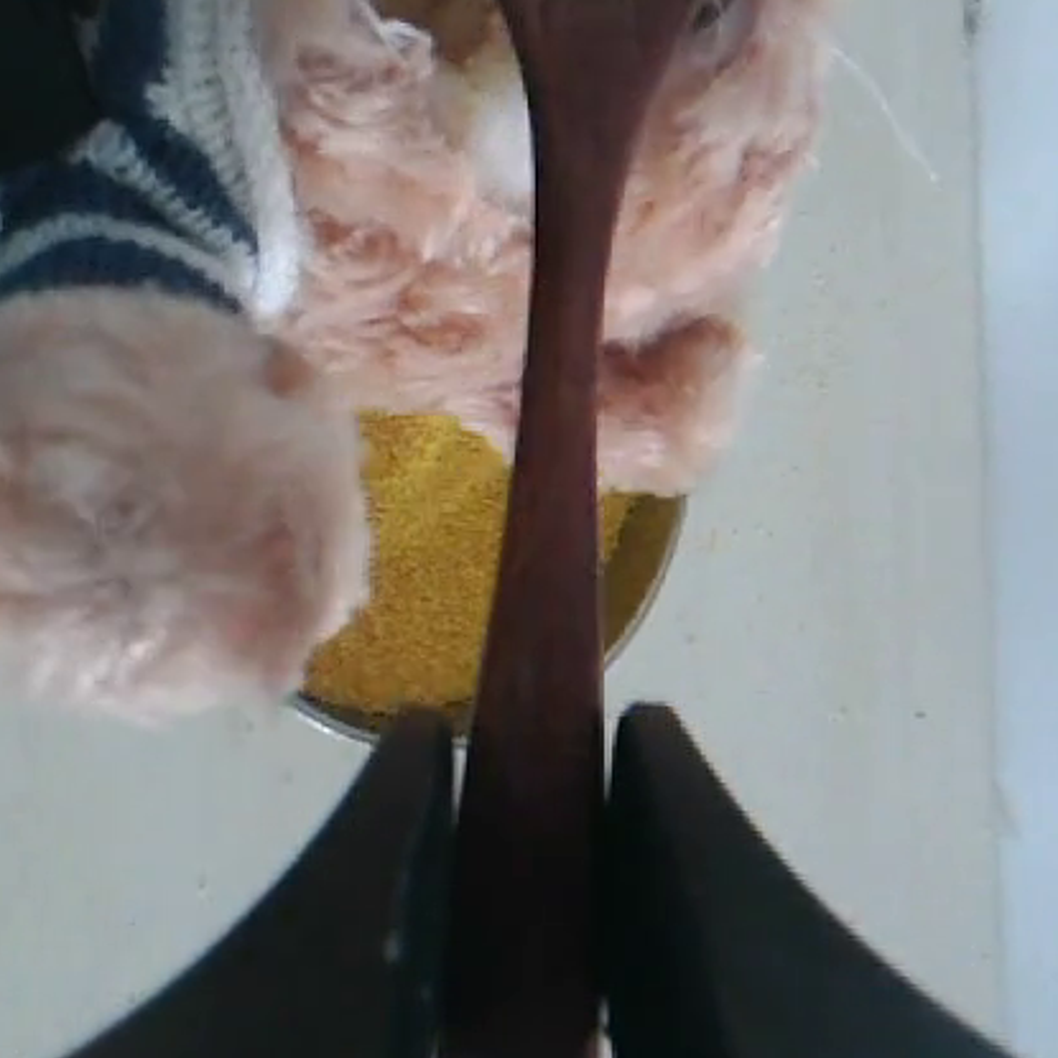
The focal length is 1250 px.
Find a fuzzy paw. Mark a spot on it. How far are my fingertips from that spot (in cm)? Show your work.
Where the fingertips would meet: pixel (532, 798), depth: about 12.0 cm
Fuzzy paw: pixel (121, 516), depth: about 10.9 cm
Ahead = object depth - fingertip depth = 10.9 - 12.0 = -1.1 cm
Right of the fingertips: about -3.5 cm
Down from the fingertips: about -2.7 cm
Distance = sqrt(ahead^2 + right^2 + down^2) = sqrt((-1.1)^2 + (-3.5)^2 + (-2.7)^2) = 4.6 cm
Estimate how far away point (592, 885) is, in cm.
9.9
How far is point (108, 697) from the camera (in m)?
0.112
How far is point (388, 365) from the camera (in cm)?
19.4
